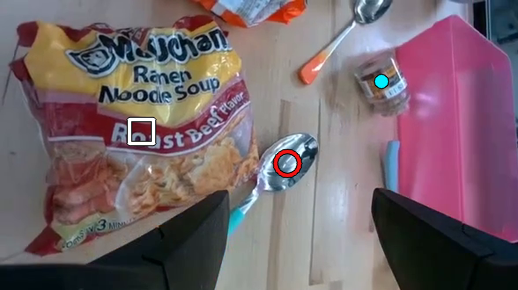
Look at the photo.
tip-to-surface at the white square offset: Left: 0.077 m, up: 0.019 m, forward: 0.037 m.
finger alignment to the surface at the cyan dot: Right: 0.086 m, up: 0.027 m.
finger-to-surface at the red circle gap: 0.113 m.
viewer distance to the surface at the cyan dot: 0.277 m.
